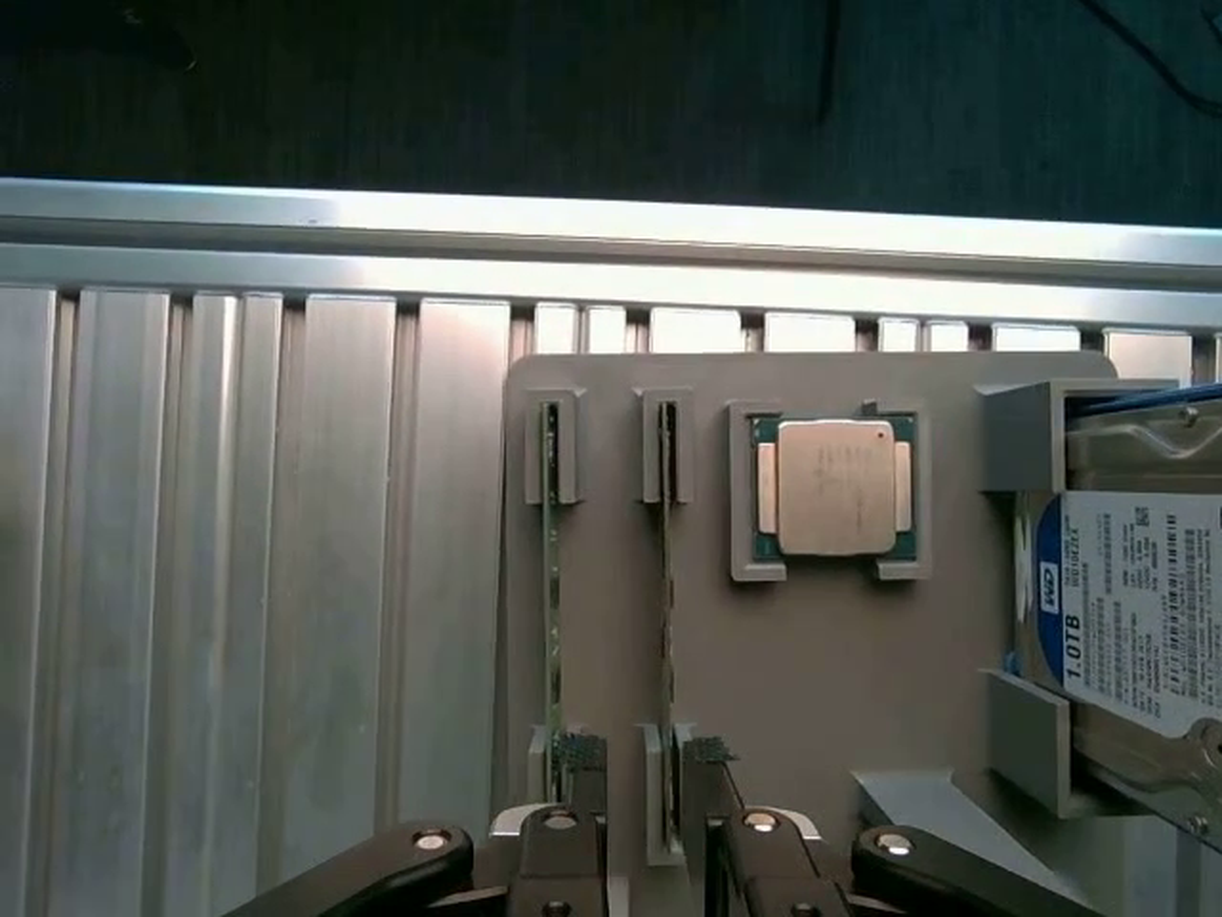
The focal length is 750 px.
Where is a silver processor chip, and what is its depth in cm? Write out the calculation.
Pixel: (833, 463)
Edge pixels: (836, 421), (836, 554)
Size in pixels = 554 - 421 = 133 px
Real size ≈ 4.2 cm
Distance = focal length · real size / size in pixels = 750 · 4.2 / 133 = 23.7 cm
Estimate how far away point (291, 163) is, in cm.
110.4
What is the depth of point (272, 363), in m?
0.261
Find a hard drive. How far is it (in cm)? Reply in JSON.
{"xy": [1117, 581], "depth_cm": 19.6}
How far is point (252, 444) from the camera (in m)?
0.260
